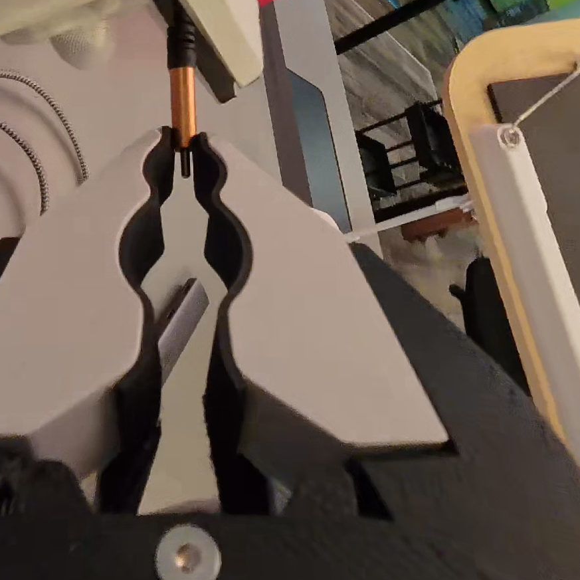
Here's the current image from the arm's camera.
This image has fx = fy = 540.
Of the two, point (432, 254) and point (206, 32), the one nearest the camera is point (206, 32).
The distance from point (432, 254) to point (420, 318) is 321.9 centimeters.
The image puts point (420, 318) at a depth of 8.8 centimeters.
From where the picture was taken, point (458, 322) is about 313.8 centimeters away.
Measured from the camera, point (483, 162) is 32.5 centimeters away.
